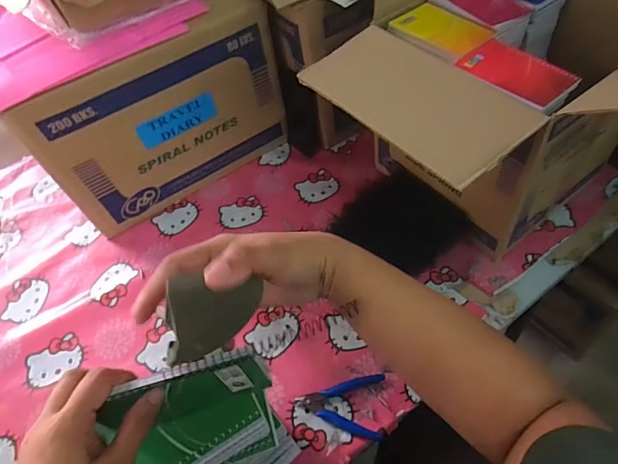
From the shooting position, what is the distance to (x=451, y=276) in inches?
26.19

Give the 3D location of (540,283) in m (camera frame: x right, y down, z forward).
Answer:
(0.356, 0.080, 0.622)

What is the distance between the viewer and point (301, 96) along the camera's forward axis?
809mm

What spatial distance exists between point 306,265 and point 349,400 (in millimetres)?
333

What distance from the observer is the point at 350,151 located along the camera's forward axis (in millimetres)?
867

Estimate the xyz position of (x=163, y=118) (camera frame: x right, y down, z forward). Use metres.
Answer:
(-0.235, -0.184, 0.712)

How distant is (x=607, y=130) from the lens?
58.3cm

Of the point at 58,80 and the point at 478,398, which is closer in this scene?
the point at 478,398

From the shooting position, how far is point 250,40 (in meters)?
0.71

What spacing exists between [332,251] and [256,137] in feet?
1.90

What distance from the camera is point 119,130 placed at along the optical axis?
684 millimetres

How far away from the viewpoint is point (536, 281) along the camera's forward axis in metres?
0.63

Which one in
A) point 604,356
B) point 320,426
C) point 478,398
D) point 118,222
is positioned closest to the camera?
point 478,398

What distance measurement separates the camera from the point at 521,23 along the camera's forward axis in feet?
1.92

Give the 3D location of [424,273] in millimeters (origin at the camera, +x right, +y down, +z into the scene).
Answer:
(188, 68, 673)

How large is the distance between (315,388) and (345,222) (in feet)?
0.87

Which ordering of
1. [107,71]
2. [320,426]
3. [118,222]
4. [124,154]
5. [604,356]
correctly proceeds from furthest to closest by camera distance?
[604,356] > [118,222] > [124,154] > [107,71] > [320,426]

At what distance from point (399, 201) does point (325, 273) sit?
38.6 cm

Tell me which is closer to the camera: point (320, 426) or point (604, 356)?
point (320, 426)

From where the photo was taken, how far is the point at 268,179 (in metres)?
0.85

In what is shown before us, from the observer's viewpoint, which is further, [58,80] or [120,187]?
[120,187]

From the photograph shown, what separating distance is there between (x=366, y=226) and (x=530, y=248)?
0.899ft

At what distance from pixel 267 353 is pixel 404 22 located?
52.0 centimetres
